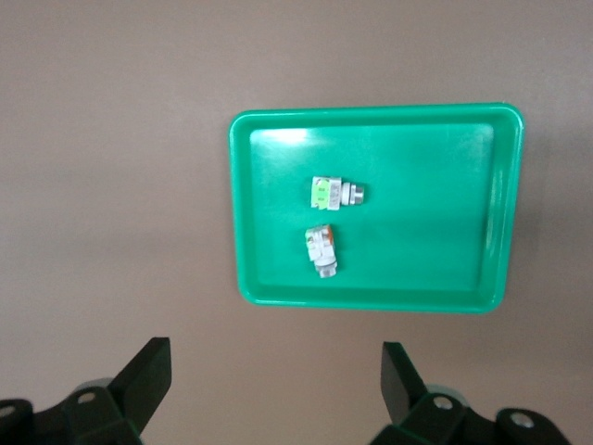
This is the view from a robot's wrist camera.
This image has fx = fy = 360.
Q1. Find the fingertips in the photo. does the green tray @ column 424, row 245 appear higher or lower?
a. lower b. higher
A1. b

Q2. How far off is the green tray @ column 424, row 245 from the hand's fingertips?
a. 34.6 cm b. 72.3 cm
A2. a

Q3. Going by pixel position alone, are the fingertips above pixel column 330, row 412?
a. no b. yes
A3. b

